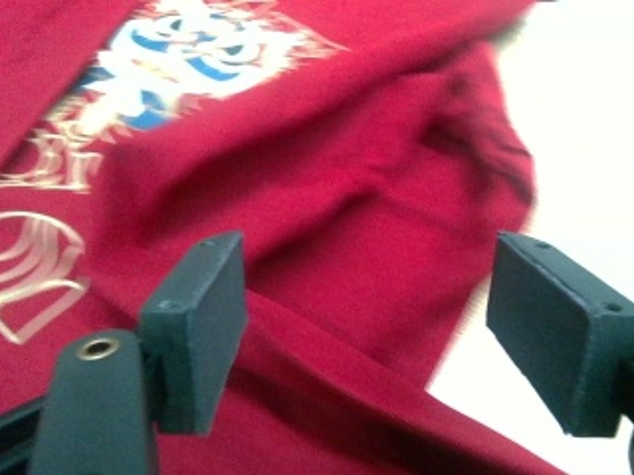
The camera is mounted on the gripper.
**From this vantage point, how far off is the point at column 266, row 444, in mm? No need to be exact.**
About 132 mm.

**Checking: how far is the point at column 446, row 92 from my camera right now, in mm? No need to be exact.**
About 228 mm.

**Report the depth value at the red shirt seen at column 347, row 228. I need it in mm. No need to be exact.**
About 189 mm.

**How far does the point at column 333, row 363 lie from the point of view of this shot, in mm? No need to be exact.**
About 140 mm.

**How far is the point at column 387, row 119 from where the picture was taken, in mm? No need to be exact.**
About 218 mm.

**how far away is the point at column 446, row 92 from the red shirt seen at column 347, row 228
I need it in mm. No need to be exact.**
About 100 mm.

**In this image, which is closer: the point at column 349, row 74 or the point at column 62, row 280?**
The point at column 62, row 280.

